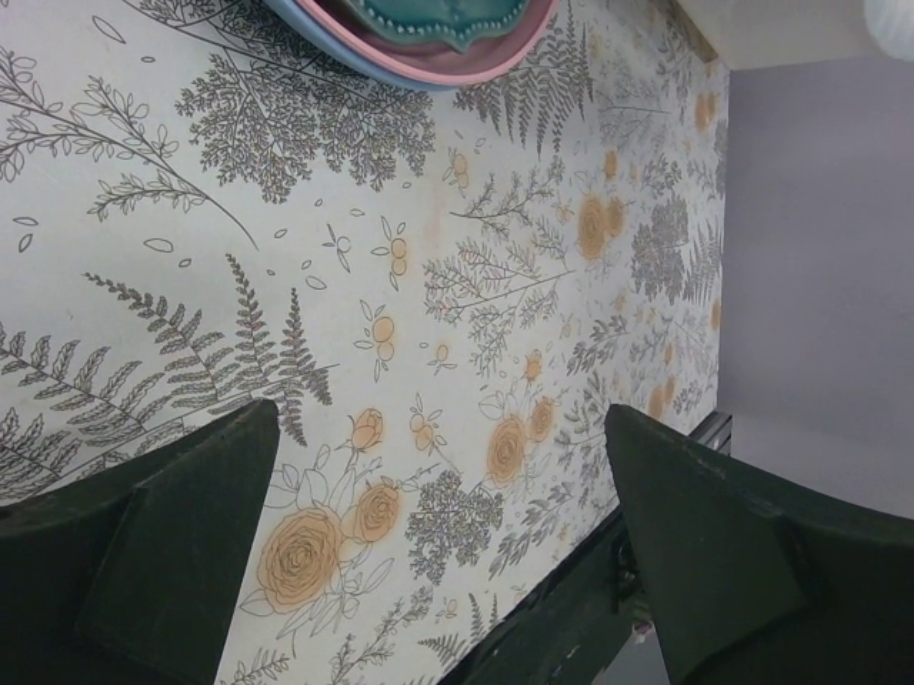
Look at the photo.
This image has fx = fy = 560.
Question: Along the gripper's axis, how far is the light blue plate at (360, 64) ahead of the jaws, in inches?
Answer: 4 in

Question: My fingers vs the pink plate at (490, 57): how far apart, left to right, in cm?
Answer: Right by 2 cm

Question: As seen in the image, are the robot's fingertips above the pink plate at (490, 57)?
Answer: No

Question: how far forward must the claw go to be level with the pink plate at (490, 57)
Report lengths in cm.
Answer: 15 cm

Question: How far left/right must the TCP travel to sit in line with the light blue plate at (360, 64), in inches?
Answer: Left by 1 in

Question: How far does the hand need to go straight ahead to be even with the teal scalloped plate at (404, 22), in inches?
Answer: 5 in

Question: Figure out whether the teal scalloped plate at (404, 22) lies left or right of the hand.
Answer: Left

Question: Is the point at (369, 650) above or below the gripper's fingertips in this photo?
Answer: Below

